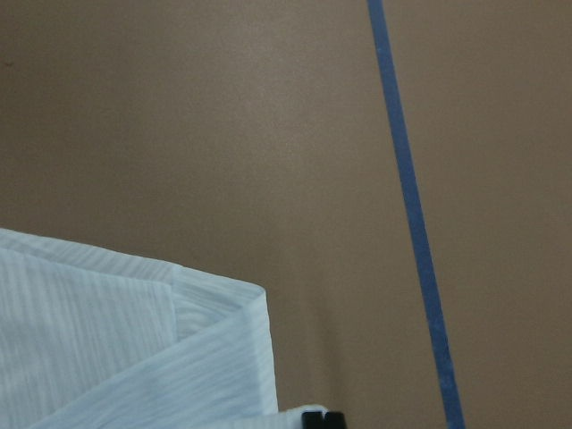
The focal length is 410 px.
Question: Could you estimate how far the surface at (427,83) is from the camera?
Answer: roughly 260 mm

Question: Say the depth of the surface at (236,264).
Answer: roughly 220 mm

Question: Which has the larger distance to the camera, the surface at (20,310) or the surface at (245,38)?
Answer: the surface at (245,38)

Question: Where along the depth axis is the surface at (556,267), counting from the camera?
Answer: roughly 251 mm

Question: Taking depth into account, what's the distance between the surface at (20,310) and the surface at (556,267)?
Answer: roughly 298 mm

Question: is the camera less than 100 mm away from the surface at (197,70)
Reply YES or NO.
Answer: NO

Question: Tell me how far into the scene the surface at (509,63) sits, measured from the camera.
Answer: roughly 273 mm

